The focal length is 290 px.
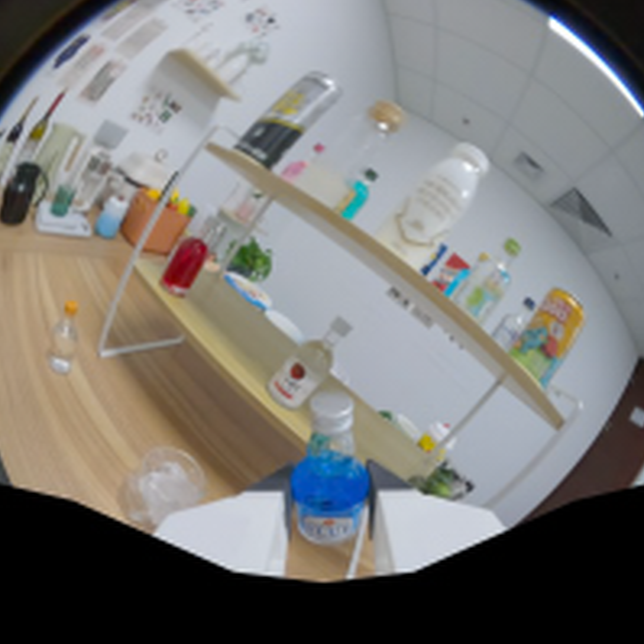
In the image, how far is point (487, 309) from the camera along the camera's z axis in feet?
0.722

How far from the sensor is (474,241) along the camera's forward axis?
6.005ft

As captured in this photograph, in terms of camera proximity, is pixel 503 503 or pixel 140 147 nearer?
pixel 140 147

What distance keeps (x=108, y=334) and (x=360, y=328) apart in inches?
71.86

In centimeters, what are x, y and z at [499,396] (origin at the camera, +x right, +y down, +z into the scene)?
(137.7, 56.9, 182.1)

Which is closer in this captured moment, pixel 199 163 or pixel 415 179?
pixel 199 163

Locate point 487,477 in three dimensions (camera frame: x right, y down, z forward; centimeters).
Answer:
(142.5, 133.4, 185.3)

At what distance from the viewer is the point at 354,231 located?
0.217m

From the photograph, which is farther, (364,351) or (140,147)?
(364,351)

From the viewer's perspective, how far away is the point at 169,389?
1.250 feet

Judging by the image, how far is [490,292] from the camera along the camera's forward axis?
0.710 feet

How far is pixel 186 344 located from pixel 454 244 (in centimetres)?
194.4

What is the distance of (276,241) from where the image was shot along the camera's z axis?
219.4cm

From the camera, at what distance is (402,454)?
336mm

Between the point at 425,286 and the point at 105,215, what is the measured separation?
792 mm

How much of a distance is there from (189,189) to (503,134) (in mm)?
2035

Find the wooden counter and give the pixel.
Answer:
[59,425]

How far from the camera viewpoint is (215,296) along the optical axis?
1.241ft
